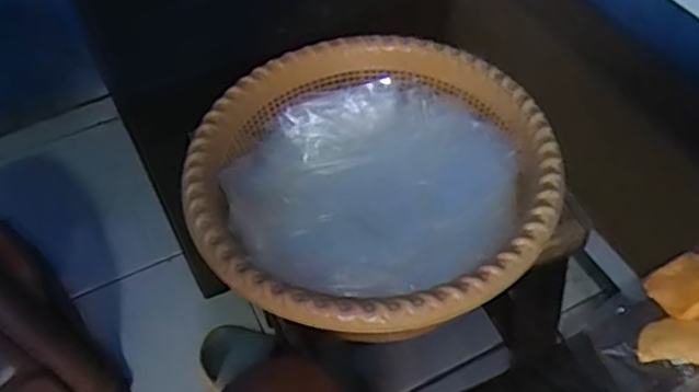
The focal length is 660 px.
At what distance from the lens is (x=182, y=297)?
40.54 inches

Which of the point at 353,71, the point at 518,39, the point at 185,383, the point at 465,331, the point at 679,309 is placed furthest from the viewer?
the point at 518,39

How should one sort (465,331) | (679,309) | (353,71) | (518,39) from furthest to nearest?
(518,39)
(465,331)
(353,71)
(679,309)

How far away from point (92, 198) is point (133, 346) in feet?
1.528

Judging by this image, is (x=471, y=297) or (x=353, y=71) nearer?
(x=471, y=297)

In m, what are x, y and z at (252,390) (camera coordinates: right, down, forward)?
(-0.063, 0.126, 0.425)

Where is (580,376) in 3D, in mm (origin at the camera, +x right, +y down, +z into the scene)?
(170, 133, 484)

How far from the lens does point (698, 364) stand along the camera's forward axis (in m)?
0.480

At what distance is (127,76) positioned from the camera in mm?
1186

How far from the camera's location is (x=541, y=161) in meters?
0.461

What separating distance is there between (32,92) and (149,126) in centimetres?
22.2

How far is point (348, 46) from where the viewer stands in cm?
54.5

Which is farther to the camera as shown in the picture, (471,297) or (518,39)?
(518,39)

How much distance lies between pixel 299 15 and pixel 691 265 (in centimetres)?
68.2

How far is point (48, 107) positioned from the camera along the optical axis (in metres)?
1.200

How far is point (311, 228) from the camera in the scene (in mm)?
512

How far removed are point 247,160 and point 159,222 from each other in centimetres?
94.7

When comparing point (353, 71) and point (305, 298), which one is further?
point (353, 71)

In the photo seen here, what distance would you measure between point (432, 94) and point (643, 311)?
242mm

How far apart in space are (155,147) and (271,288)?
102.7 centimetres

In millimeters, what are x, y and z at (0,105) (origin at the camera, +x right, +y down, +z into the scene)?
(-625, -162, 1177)

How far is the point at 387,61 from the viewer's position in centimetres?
55.3

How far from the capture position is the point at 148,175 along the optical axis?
1.388m
